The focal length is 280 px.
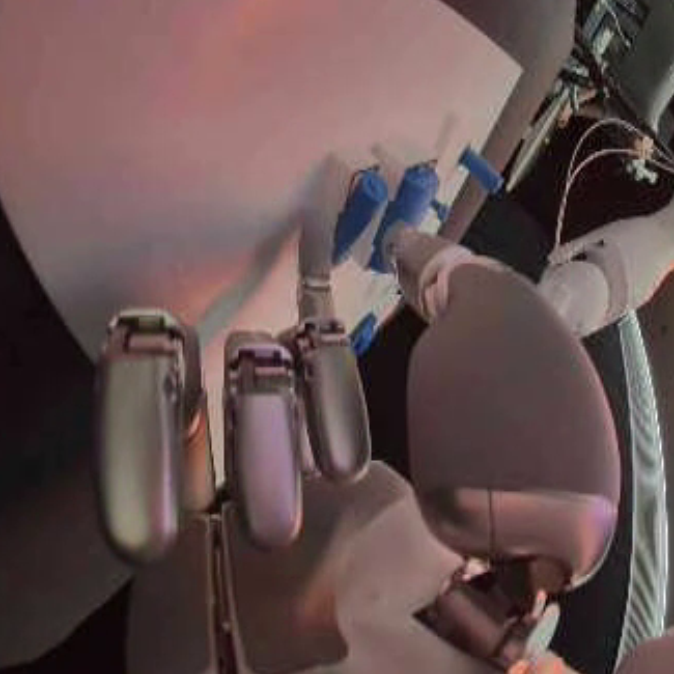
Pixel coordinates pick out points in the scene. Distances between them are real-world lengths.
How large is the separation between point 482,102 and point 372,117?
0.152 m

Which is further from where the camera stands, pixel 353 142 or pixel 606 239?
pixel 606 239

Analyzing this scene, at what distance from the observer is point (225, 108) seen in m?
0.063

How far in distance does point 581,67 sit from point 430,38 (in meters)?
0.868

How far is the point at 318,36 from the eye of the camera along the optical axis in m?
0.065

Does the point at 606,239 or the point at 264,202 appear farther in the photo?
the point at 606,239

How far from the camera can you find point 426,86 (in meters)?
0.117

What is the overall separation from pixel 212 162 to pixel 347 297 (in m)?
0.180

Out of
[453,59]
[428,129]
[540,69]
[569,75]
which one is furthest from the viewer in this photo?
[569,75]

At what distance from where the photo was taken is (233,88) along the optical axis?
6.0 cm

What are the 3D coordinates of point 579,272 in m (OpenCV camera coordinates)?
(0.317, -0.061, 0.274)

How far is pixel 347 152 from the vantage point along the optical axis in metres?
0.113

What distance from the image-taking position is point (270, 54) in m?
0.060

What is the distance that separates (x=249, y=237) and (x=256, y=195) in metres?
0.016

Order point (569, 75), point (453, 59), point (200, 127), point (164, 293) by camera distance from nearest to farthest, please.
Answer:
point (200, 127) → point (164, 293) → point (453, 59) → point (569, 75)

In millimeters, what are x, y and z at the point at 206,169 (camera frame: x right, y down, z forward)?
(-40, -39, 72)

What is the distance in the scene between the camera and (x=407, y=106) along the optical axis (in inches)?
4.67

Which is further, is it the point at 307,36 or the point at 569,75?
the point at 569,75

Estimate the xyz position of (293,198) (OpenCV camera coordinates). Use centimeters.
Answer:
(-1.9, -4.6, 10.9)

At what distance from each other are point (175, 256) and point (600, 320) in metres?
0.441

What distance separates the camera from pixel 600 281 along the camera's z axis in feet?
0.847

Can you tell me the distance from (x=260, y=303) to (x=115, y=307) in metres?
0.075

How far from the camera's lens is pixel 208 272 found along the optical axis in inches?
3.94
